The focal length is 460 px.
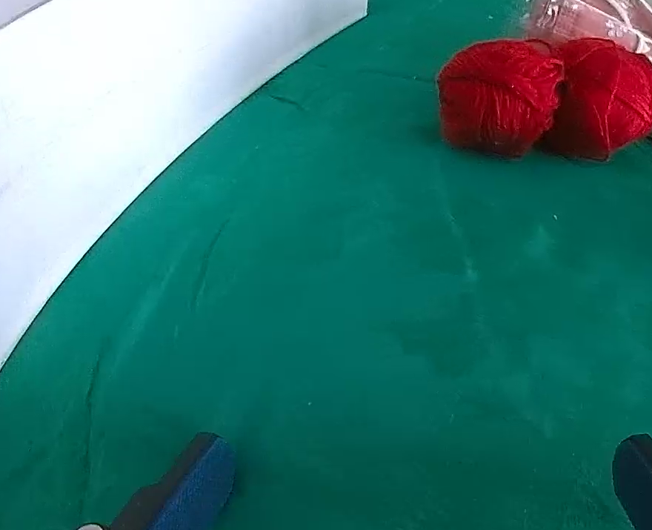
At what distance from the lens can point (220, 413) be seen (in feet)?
0.442

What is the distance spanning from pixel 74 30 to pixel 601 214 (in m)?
0.239

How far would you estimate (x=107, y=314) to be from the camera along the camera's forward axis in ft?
0.541

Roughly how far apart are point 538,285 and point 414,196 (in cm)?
6.7

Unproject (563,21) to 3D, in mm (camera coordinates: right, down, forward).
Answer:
(117, -134, 194)

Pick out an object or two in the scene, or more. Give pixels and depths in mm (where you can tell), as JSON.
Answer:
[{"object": "white board", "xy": [7, 110]}, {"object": "green tablecloth", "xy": [378, 317], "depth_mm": 154}]

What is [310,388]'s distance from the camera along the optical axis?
13.9 centimetres

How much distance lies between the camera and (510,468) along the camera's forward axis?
0.114 m

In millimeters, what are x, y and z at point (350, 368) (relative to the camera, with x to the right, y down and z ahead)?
(7, 33, 142)

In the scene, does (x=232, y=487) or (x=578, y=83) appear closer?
(x=232, y=487)

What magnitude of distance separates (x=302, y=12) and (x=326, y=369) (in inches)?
9.98

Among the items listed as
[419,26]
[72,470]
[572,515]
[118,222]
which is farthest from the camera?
[419,26]

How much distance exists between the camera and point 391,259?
17.2cm

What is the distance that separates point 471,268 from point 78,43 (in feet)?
0.584

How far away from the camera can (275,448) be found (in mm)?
126

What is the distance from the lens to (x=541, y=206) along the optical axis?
189 mm

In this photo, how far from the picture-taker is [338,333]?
15.2 centimetres
